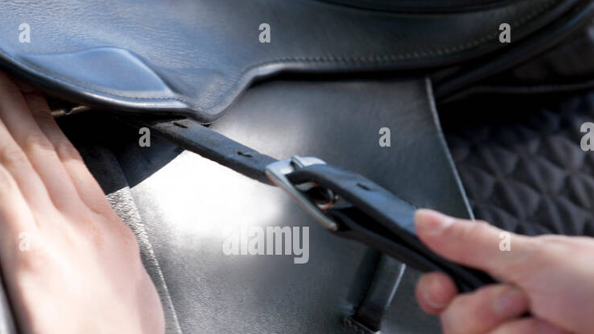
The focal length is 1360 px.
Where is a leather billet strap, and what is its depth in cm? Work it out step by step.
Pixel: (327, 198)
Opposite edges: (130, 119), (490, 279)
Size in pixels = √((490 − 130)² + (279 − 119)²) = 394 px
Real size ≈ 18.4 cm
Distance from the camera = focal length × real size ÷ size in pixels = 1360 × 18.4 ÷ 394 = 63.5 cm
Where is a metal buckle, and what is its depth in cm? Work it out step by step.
Pixel: (298, 194)
Opposite edges: (279, 160), (335, 231)
Size in pixels = √((335 − 279)² + (231 − 160)²) = 90 px
Real size ≈ 4.3 cm
Distance from the camera = focal length × real size ÷ size in pixels = 1360 × 4.3 ÷ 90 = 65.0 cm
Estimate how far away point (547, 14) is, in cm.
82.0
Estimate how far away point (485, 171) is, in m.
0.794
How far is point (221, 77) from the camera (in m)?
0.714
